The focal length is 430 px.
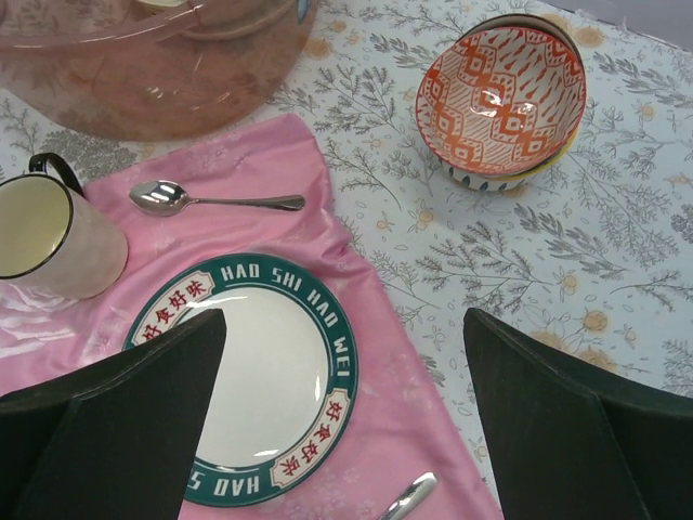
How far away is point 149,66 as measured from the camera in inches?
12.77

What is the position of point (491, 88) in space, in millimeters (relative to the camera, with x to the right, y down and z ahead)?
(120, -147, 352)

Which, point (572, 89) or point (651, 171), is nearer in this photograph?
point (572, 89)

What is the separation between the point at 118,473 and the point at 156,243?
0.361 m

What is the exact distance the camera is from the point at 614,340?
352mm

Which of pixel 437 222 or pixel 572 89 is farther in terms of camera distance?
pixel 437 222

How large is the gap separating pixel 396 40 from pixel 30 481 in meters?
0.506

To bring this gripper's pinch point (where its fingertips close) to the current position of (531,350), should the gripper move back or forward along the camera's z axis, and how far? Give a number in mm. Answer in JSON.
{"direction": "back", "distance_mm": 47}

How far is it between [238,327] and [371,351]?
0.386 feet

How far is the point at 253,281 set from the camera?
0.378m

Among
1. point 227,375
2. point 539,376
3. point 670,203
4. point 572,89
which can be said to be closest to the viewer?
point 539,376

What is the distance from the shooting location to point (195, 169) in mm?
415

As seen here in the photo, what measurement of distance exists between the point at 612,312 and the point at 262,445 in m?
0.312

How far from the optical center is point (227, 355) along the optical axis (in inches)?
14.31

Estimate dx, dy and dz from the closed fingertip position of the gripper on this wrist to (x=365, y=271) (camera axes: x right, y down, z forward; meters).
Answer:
(0.018, -0.013, 0.224)

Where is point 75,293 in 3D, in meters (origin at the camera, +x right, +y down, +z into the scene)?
(-0.239, 0.025, 0.370)

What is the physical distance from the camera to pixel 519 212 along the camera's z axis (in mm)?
394

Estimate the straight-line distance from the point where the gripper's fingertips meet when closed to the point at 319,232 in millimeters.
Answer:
221

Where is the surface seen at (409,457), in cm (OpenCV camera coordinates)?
(4.9, 15.1, 33.1)

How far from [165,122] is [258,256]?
0.167 m

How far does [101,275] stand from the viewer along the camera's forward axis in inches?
14.78

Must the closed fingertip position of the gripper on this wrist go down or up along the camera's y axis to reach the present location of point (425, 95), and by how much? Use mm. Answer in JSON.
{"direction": "up", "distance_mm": 151}

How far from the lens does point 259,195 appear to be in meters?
0.417

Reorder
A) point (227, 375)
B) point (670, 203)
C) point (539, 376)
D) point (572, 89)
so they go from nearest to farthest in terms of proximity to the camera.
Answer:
point (539, 376)
point (572, 89)
point (227, 375)
point (670, 203)

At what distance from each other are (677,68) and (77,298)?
63.1 cm

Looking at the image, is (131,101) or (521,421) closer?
(521,421)

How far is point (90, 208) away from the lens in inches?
14.15
